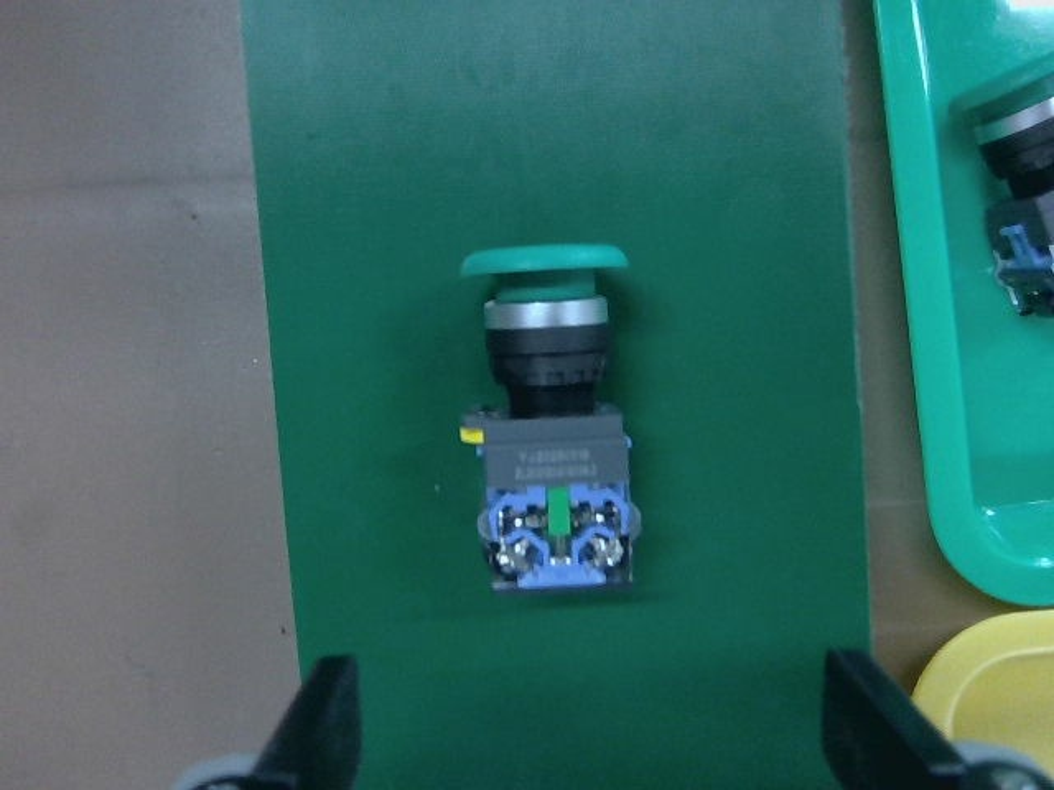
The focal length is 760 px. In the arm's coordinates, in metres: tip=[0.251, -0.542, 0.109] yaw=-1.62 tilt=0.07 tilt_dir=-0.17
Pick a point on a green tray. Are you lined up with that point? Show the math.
Green tray: at (982, 357)
Going straight down, the gripper lands at: (576, 618)
Error right in the picture ≈ 0.145 m
Error up in the picture ≈ 0.067 m
Picture right, in the arm's axes = (cos(yaw), sin(yaw)) = (cos(-1.62), sin(-1.62)) = (-0.049, -0.999)
Picture up, in the arm's axes = (-sin(yaw), cos(yaw)) = (0.999, -0.049)
Move = error right × picture right + error up × picture up = 0.145 × (-0.049, -0.999) + 0.067 × (0.999, -0.049) = (0.060, -0.148) m
New position = tip + move = (0.251, -0.542) + (0.060, -0.148) = (0.311, -0.690) m
Distance to move = √(0.060² + (-0.148)²) = 0.160 m
Lined up (within 0.02 m)? 0.160 ≥ 0.02, so no
